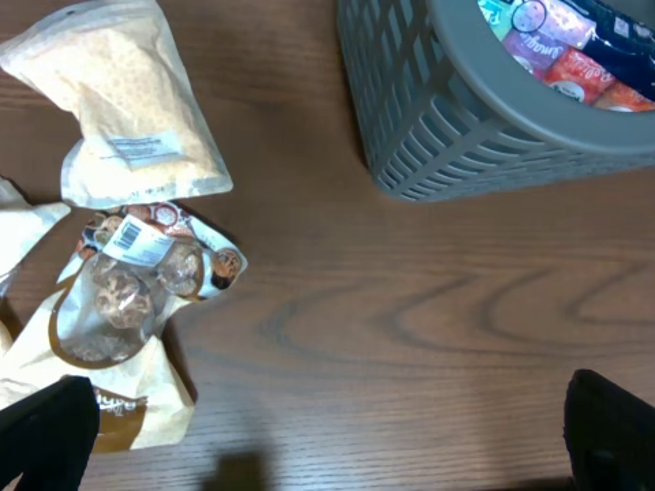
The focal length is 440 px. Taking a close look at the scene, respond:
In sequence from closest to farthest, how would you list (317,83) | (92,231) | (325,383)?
(92,231) → (325,383) → (317,83)

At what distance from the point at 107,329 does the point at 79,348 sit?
2.4cm

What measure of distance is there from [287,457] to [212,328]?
134mm

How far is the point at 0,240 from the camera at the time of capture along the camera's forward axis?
1.107ft

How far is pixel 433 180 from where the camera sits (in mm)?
324

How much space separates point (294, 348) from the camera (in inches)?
16.05

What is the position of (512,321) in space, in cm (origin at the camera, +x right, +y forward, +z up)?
(18.3, 44.8, -7.5)

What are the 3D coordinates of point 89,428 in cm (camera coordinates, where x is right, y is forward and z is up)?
(-4.9, 8.7, -3.7)

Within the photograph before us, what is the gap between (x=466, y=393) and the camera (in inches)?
16.91

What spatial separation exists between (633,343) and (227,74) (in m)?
0.497

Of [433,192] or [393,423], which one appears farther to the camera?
[393,423]

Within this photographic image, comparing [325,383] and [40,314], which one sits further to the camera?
[325,383]

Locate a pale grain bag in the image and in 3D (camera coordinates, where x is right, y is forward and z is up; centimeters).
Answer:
(119, 116), at (-18.7, 38.7, 11.6)

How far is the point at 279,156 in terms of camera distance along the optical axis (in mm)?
432

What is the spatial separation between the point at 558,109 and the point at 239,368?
1.057 ft

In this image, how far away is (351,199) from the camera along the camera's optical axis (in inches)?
17.24

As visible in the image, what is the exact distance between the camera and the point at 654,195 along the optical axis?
498 mm

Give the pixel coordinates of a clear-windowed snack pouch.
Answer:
[126,293]

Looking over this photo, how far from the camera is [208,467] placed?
0.380 metres
